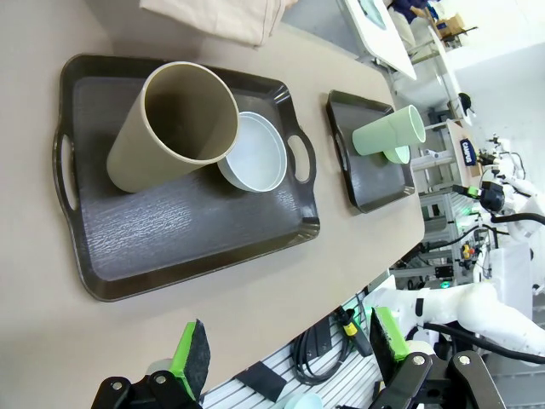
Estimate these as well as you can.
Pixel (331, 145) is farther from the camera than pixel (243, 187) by twenty-six centimetres.
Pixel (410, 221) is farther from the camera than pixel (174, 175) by sixty-five centimetres.
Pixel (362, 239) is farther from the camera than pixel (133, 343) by thirty-seven centimetres.
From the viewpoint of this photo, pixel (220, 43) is forty-eight centimetres away.
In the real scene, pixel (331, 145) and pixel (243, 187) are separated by thirty-two centimetres, point to point.
